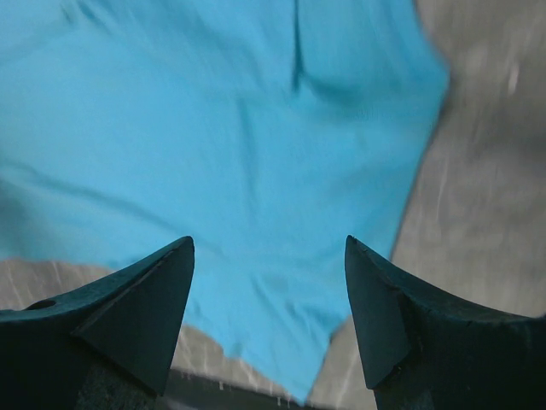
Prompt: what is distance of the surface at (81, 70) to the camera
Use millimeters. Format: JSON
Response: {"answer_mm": 279}

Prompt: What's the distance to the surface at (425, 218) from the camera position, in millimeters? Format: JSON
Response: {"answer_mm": 207}

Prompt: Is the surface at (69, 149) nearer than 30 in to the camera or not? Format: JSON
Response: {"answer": true}

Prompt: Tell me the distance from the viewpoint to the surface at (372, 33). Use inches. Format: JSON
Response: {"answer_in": 7.0}

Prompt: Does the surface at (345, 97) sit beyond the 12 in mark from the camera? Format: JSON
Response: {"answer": false}

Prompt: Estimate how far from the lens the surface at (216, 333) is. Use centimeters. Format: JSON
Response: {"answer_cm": 35.6}

